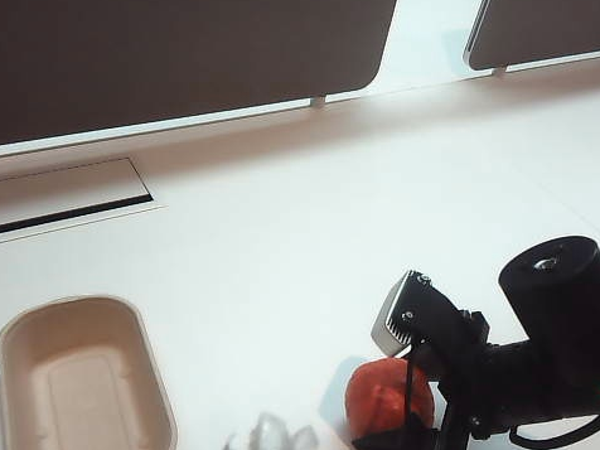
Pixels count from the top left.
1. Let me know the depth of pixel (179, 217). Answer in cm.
It's about 67.9 cm away.
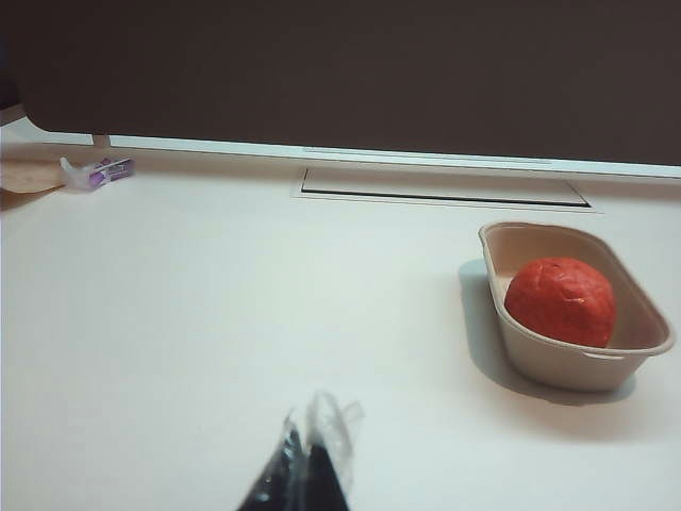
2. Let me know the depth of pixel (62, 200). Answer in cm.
It's about 57.3 cm away.
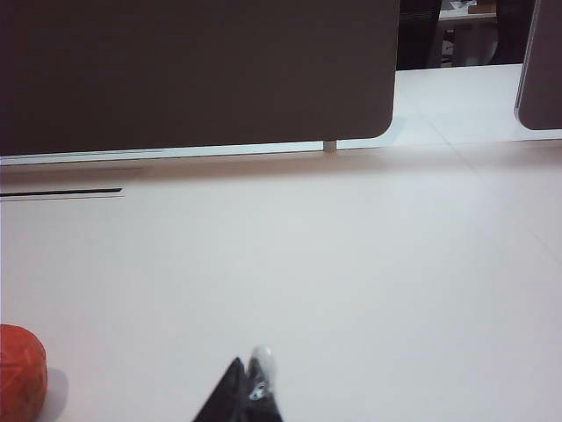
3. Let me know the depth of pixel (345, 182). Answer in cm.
It's about 58.6 cm away.
